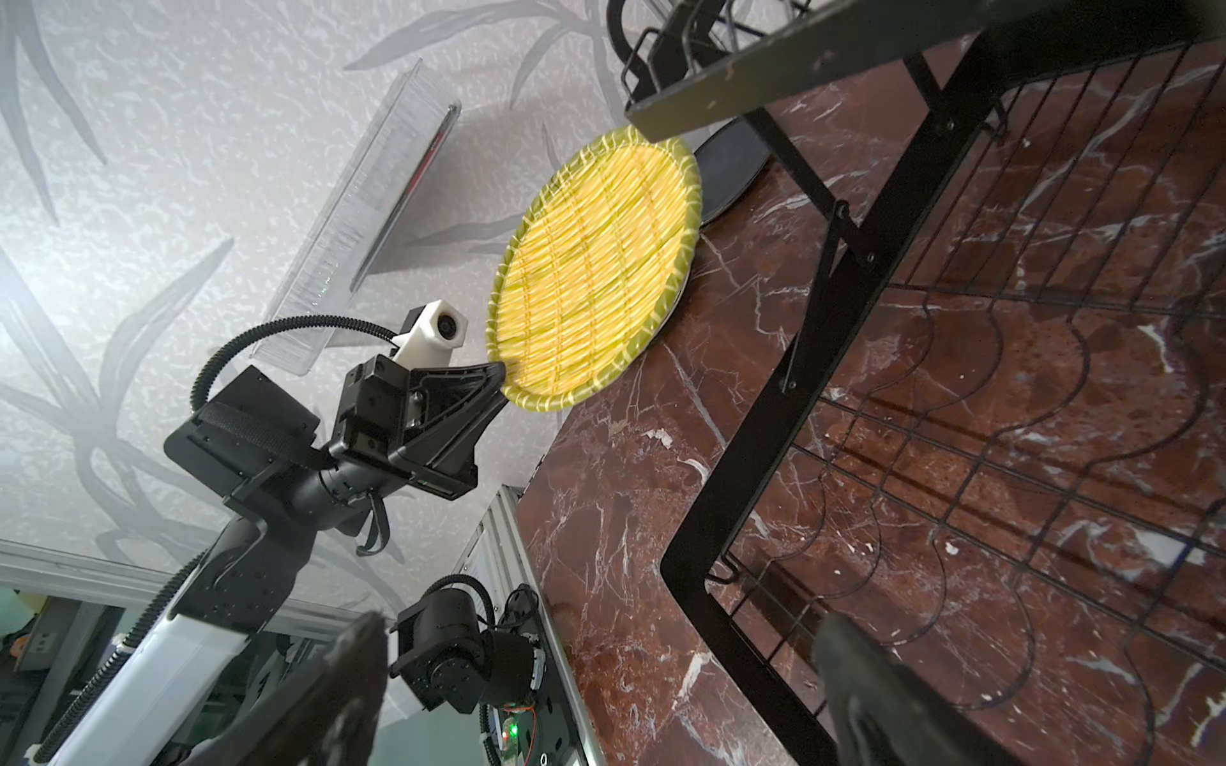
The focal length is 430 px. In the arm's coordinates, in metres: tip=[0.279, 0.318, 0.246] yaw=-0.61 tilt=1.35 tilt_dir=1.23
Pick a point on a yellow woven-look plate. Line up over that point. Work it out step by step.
Yellow woven-look plate: at (594, 269)
Where the gripper would land: (985, 740)
Error right in the image ≈ -0.039 m
Error up in the image ≈ 0.208 m
Image right, in the arm's axes = (cos(yaw), sin(yaw)) = (cos(-0.61), sin(-0.61)) = (0.820, -0.573)
Image up, in the arm's axes = (-sin(yaw), cos(yaw)) = (0.573, 0.820)
Move = error right * image right + error up * image up = -0.039 * (0.820, -0.573) + 0.208 * (0.573, 0.820) = (0.087, 0.193) m
Target = tip + move = (0.279, 0.318) + (0.087, 0.193) = (0.366, 0.511) m
Distance to move = sqrt(0.087^2 + 0.193^2) = 0.212 m
Lined up already (within 0.02 m)? 0.212 >= 0.02, so no
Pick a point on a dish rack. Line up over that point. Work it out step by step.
Dish rack: at (968, 480)
Where the gripper would land: (985, 740)
Error right in the image ≈ 0.052 m (measured in the arm's xy plane; from this camera angle, the point appears left of the landing spot)
Error up in the image ≈ 0.097 m
Image right, in the arm's axes = (cos(yaw), sin(yaw)) = (cos(-0.61), sin(-0.61)) = (0.820, -0.573)
Image up, in the arm's axes = (-sin(yaw), cos(yaw)) = (0.573, 0.820)
Move = error right * image right + error up * image up = 0.052 * (0.820, -0.573) + 0.097 * (0.573, 0.820) = (0.098, 0.050) m
Target = tip + move = (0.279, 0.318) + (0.098, 0.050) = (0.377, 0.368) m
Distance to move = sqrt(0.098^2 + 0.050^2) = 0.110 m
Lined up already (within 0.02 m)? 0.110 >= 0.02, so no
